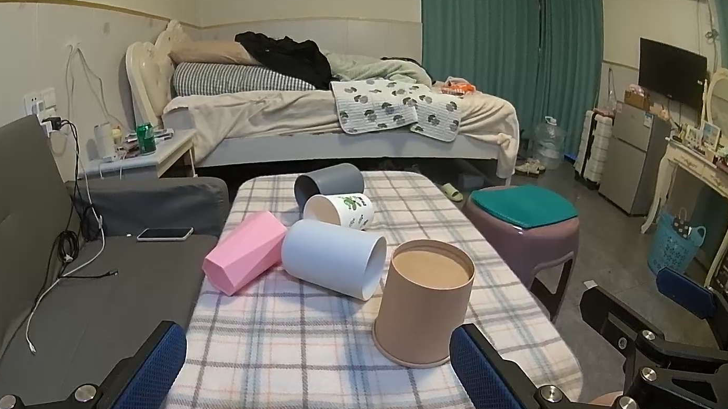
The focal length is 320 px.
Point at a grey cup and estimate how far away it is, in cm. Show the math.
Pixel: (329, 184)
Opposite edges: (295, 197), (361, 172)
Span in the image = sqrt((361 - 295)^2 + (197 - 172)^2) = 71 px
Physical span: about 11.7 cm
Depth = focal length * physical span / span in the image = 320 * 11.7 / 71 = 52.7 cm
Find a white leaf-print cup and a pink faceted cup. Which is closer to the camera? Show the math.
White leaf-print cup: pixel (339, 210), depth: about 40.1 cm
Pink faceted cup: pixel (245, 257), depth: about 34.4 cm
Depths: 34.4 < 40.1
Answer: pink faceted cup
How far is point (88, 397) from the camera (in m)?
0.06
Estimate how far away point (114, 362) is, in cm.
47.2
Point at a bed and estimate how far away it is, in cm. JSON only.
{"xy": [329, 111], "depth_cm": 151.5}
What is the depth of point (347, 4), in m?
2.42
